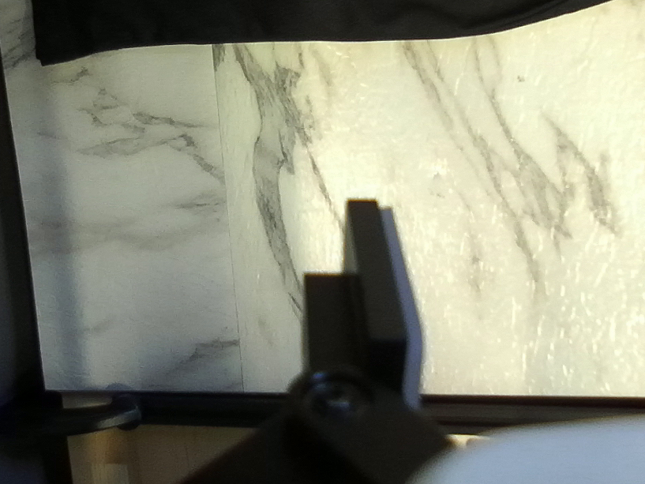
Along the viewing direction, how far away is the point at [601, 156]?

540 millimeters

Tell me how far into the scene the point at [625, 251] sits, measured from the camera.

549 millimeters

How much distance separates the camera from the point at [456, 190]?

560 millimeters

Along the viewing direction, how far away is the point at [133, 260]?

608 millimeters

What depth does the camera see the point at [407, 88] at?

550 millimeters

